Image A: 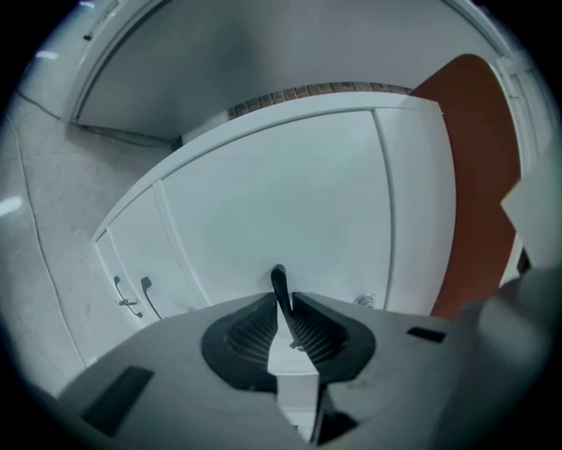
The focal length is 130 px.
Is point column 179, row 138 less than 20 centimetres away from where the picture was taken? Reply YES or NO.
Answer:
NO
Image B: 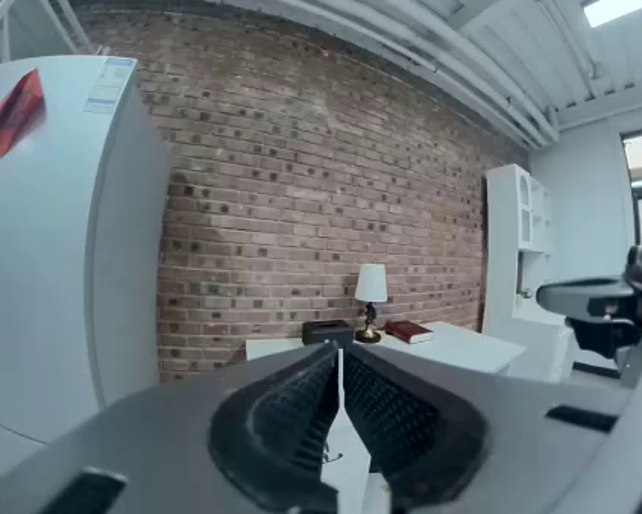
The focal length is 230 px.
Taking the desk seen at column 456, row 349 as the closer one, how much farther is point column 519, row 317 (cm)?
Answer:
30.7 centimetres
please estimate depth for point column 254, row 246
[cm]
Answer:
99.4 centimetres
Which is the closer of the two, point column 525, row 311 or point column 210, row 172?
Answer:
Point column 210, row 172
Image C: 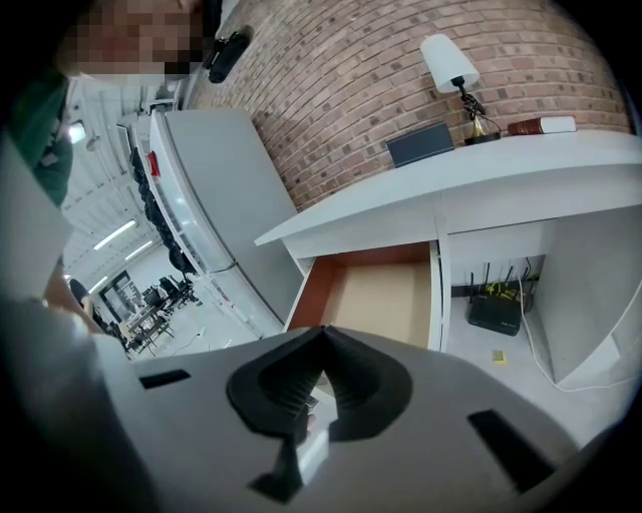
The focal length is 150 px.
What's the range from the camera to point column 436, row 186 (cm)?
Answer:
9.9 centimetres
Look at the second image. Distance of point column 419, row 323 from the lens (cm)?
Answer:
136.2 centimetres
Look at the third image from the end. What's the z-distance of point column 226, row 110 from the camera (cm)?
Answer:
46.2 centimetres
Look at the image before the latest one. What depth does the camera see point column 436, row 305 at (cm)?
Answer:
141.2 centimetres
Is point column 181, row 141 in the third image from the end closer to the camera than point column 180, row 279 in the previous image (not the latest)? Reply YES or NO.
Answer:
YES
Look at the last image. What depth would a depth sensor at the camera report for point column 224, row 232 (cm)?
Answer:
57.6 centimetres
